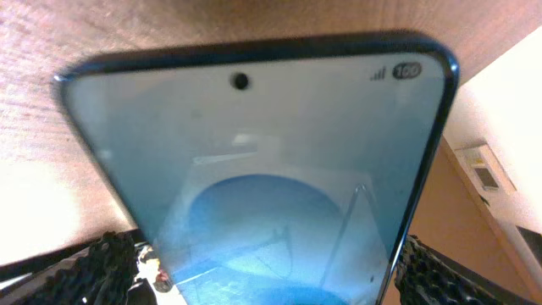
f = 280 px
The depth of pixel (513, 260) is 798 millimetres.
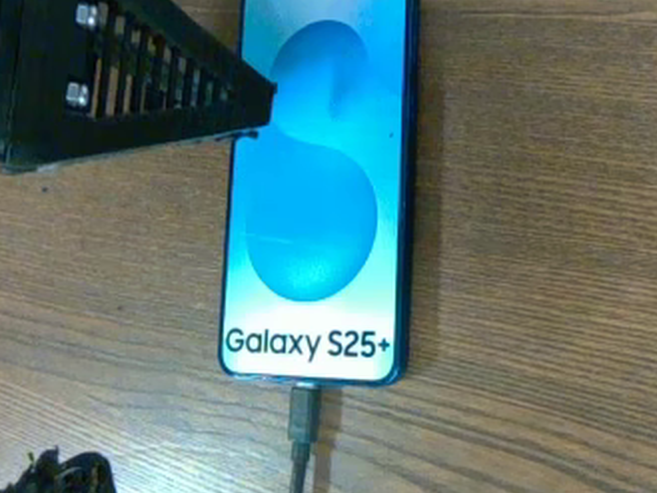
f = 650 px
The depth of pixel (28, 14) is 174 millimetres.
